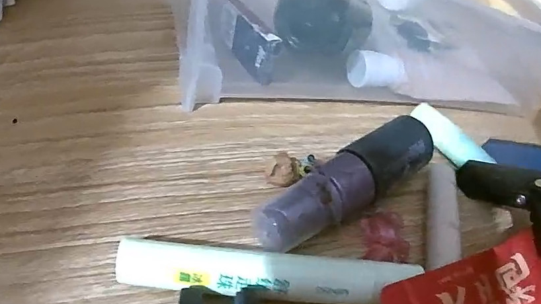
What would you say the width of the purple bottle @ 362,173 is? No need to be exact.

2 cm.

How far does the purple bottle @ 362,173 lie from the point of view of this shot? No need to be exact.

15 cm.

